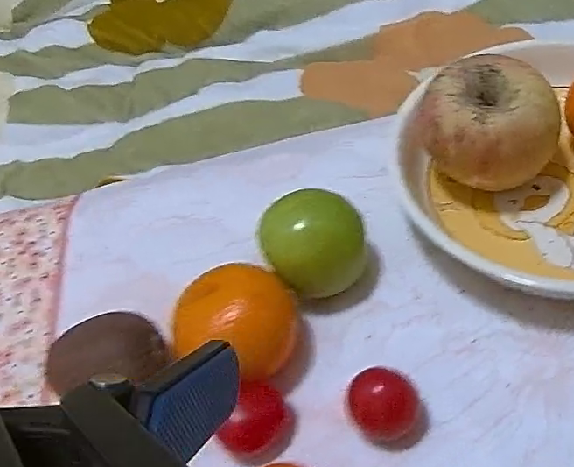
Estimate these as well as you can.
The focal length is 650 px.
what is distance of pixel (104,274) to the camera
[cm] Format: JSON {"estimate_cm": 37.1}
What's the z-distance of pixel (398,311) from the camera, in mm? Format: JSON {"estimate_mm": 309}
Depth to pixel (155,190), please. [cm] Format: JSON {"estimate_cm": 41.2}
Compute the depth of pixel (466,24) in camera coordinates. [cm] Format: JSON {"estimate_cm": 75.4}
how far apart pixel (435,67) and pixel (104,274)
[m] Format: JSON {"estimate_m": 0.498}
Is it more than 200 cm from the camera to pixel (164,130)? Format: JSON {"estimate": false}
